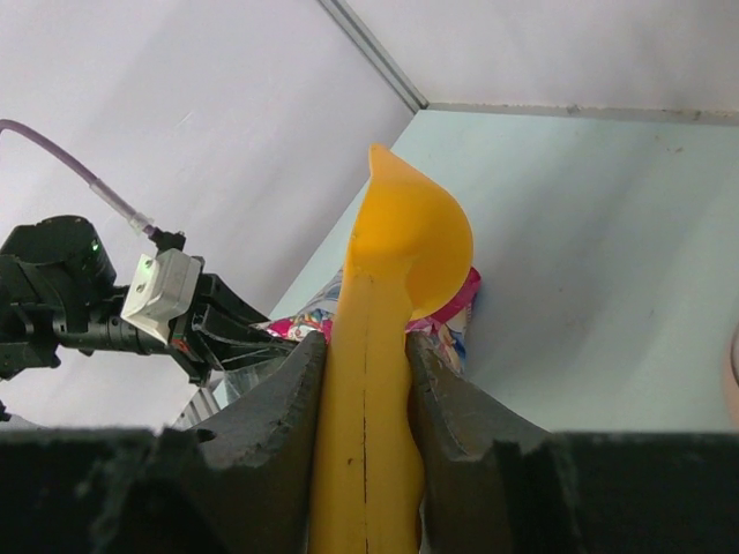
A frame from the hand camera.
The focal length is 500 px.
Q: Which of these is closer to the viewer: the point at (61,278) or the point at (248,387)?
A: the point at (61,278)
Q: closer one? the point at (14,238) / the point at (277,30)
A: the point at (14,238)
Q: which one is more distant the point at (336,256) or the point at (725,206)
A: the point at (336,256)
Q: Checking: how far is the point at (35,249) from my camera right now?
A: 36.0cm
